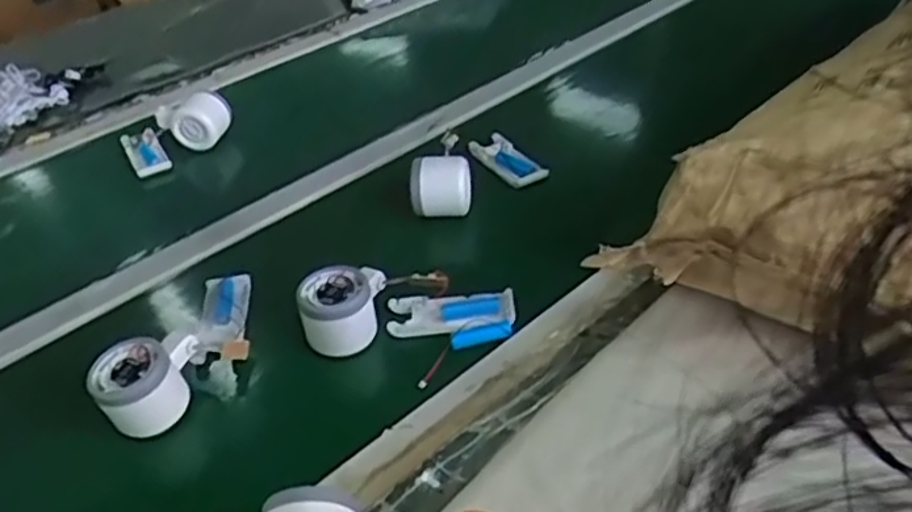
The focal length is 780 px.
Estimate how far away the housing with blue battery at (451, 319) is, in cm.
65.2
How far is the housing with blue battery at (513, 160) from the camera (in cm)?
85.1
